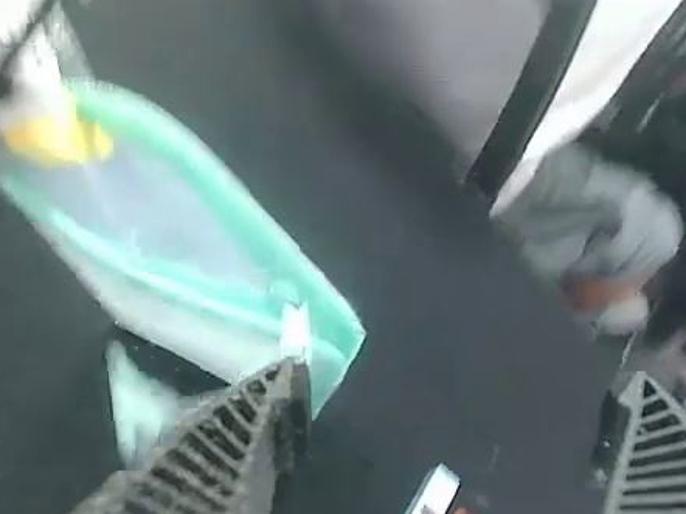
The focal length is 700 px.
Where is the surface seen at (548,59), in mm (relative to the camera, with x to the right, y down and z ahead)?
(174, -167, 593)

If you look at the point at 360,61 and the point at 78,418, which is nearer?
the point at 78,418

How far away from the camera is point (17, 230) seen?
1.288 feet

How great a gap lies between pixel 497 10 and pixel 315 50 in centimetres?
15.7

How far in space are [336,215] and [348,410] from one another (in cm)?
14.8

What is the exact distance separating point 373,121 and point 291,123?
0.078m

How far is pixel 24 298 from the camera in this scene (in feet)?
1.222

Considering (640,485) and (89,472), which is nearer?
(640,485)

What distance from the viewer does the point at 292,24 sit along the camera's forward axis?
60.6cm

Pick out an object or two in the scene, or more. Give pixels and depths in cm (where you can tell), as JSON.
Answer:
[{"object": "pouch", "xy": [173, 263]}, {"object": "eraser", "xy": [424, 511], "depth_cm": 39.2}]

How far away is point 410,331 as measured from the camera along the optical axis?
0.468 metres

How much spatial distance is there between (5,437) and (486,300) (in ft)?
1.064

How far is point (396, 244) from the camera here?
0.510 meters

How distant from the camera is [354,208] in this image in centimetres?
51.2

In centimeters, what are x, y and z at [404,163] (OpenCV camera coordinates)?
(4.9, -7.5, 56.5)

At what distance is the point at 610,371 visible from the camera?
52.7cm

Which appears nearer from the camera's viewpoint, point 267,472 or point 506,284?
point 267,472

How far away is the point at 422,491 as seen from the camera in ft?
1.316
